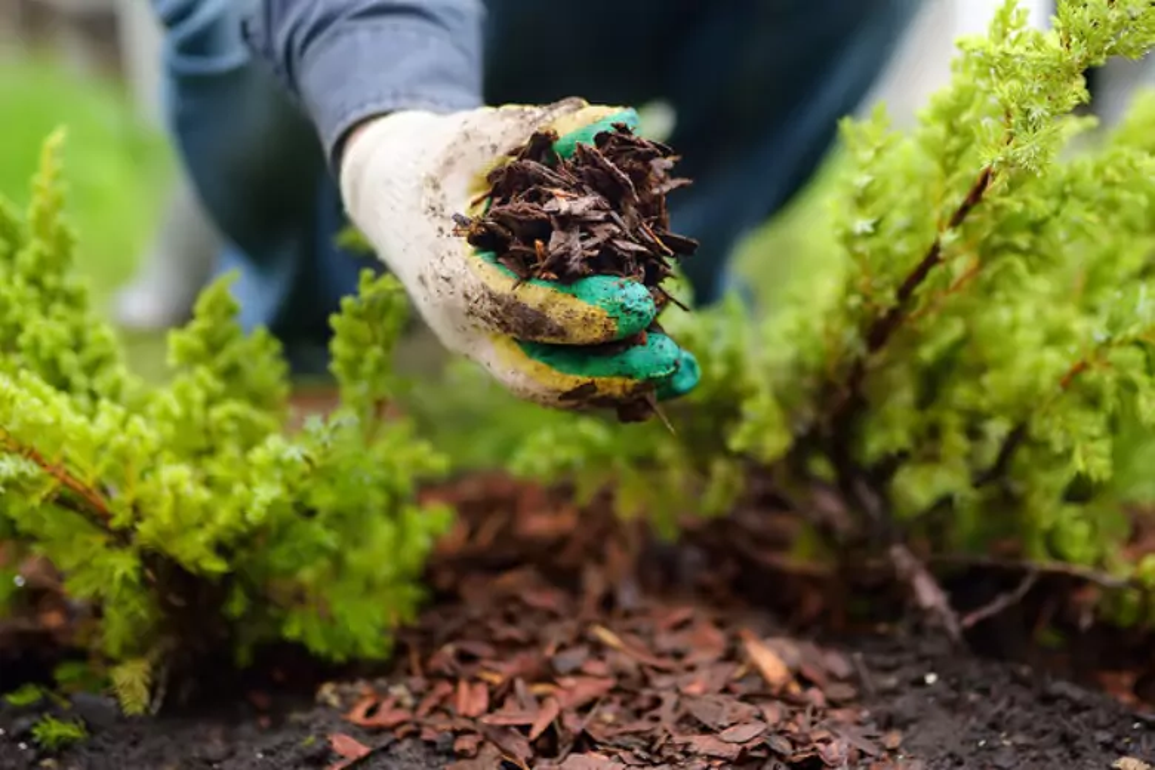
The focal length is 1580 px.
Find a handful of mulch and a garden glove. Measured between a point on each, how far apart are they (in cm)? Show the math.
Handful of mulch: at (585, 218), depth ~ 59.5 cm
Garden glove: at (486, 292), depth ~ 61.5 cm
Offset in the image plane ~ 4.7 cm
Depth offset = 61.5 - 59.5 = 2.0 cm
Total distance = sqrt(offset in the image plane**2 + depth offset**2) = sqrt(4.7**2 + 2.0**2) = 5.1 cm
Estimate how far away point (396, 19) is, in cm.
72.0
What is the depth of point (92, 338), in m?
0.733
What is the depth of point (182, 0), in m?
0.909
